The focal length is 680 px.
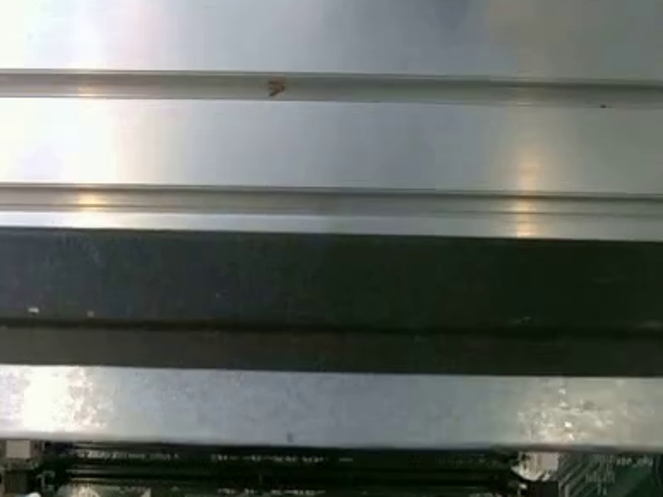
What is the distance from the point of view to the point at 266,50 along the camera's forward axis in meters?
0.244

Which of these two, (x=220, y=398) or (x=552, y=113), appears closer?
(x=220, y=398)

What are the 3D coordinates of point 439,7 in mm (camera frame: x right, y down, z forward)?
(38, -85, 251)

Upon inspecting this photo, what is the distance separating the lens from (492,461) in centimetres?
20.5

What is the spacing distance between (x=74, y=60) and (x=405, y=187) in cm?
12.5

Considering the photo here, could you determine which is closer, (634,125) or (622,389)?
(622,389)

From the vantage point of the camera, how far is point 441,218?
248 mm

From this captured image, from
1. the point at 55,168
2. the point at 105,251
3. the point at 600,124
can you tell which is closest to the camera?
the point at 105,251

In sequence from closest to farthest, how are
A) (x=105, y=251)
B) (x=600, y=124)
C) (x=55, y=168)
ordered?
(x=105, y=251) < (x=55, y=168) < (x=600, y=124)

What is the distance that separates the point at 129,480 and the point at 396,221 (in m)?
0.126

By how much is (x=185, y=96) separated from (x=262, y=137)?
31 mm

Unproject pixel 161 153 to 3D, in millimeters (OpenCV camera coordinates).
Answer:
(-60, -33, 238)

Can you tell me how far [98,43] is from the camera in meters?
0.238

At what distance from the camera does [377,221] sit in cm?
24.6

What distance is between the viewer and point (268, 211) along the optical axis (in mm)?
242

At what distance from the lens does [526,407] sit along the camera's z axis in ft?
0.199

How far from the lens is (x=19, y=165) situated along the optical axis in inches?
9.12

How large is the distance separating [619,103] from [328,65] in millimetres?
104

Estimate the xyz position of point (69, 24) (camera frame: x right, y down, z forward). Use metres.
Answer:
(-0.092, -0.079, 0.237)

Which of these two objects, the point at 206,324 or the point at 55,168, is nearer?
the point at 206,324

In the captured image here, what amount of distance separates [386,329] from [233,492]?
6.22 inches

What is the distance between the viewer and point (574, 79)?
0.252m

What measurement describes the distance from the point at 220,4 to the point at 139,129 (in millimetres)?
53
